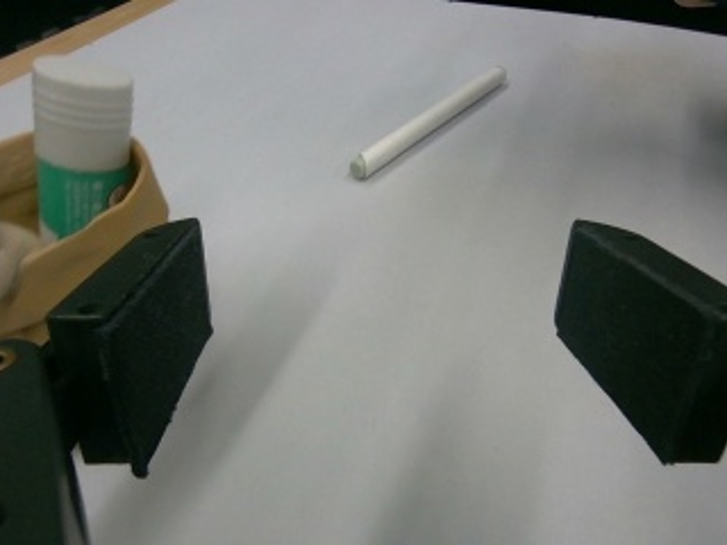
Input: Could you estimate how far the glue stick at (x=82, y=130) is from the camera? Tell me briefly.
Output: The camera is separated from the glue stick at (x=82, y=130) by 13.6 cm.
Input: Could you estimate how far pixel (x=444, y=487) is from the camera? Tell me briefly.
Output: The camera is separated from pixel (x=444, y=487) by 15.7 cm.
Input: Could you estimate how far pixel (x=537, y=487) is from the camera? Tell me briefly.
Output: The camera is separated from pixel (x=537, y=487) by 15.7 cm.
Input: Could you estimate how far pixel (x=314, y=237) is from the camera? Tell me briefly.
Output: The camera is separated from pixel (x=314, y=237) by 24.0 cm.
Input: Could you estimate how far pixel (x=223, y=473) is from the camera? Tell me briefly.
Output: The camera is separated from pixel (x=223, y=473) by 16.2 cm.
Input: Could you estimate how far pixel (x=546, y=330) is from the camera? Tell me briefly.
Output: The camera is separated from pixel (x=546, y=330) by 19.9 cm.
